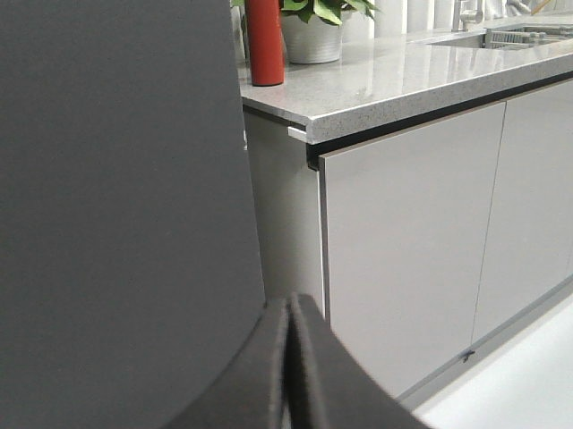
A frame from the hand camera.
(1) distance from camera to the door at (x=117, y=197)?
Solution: Looks like 48.3 centimeters.
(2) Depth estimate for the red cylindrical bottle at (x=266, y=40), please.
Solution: About 87.7 centimeters from the camera.
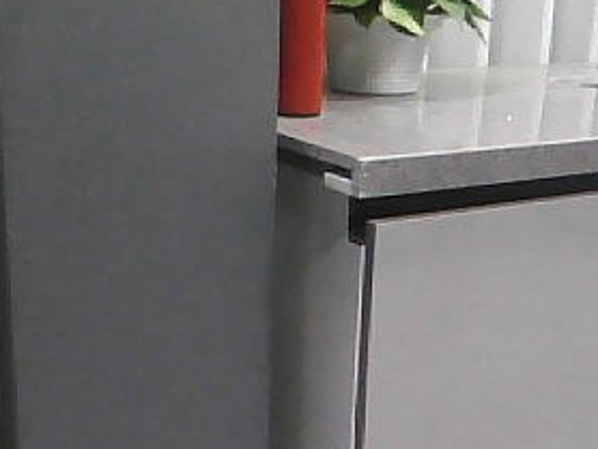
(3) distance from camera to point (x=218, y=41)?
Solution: Looks like 82.5 centimeters.
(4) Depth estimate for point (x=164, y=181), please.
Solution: About 80.4 centimeters from the camera.
